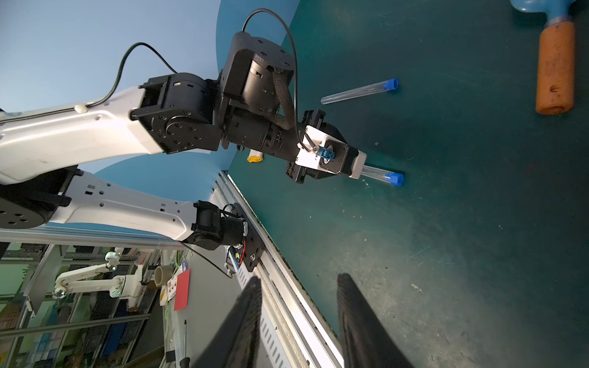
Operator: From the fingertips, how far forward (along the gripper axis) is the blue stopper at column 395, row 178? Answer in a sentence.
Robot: The blue stopper at column 395, row 178 lies ahead of the gripper tips, along the gripper axis, by 0.188 meters.
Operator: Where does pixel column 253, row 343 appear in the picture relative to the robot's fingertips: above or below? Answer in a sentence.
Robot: Pixel column 253, row 343 appears below the robot's fingertips in the picture.
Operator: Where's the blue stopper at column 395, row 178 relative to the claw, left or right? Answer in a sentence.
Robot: With the gripper as reference, the blue stopper at column 395, row 178 sits to the right.
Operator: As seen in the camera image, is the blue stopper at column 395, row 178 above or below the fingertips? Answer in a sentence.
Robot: The blue stopper at column 395, row 178 appears above the fingertips in the camera image.
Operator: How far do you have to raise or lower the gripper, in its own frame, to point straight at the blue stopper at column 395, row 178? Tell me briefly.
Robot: Go 0.045 meters down.
